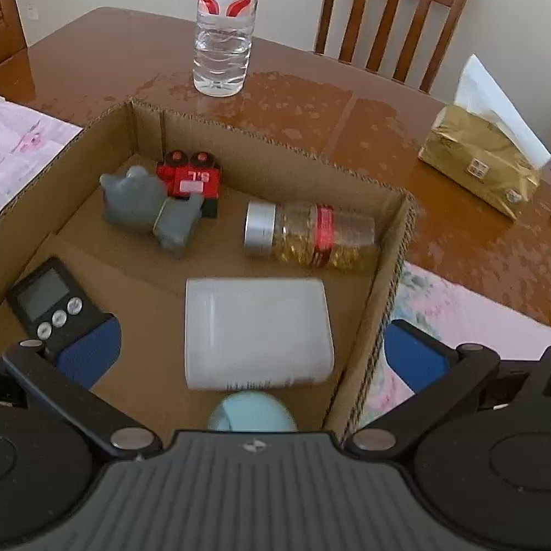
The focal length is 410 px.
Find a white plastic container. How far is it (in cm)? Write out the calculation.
Location: (257, 332)
Edges: (184, 334), (331, 334)
Size in pixels = 331 - 184 = 147 px
Real size ≈ 8.2 cm
Distance from the camera = focal length · real size / size in pixels = 410 · 8.2 / 147 = 22.9 cm
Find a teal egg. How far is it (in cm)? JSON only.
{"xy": [251, 414], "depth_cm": 21.1}
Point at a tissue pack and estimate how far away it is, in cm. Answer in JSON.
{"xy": [482, 161], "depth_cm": 36.7}
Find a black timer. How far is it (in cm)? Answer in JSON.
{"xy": [53, 298], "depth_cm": 25.5}
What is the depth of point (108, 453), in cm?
5.3
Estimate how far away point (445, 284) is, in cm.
32.1
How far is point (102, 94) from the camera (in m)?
0.447
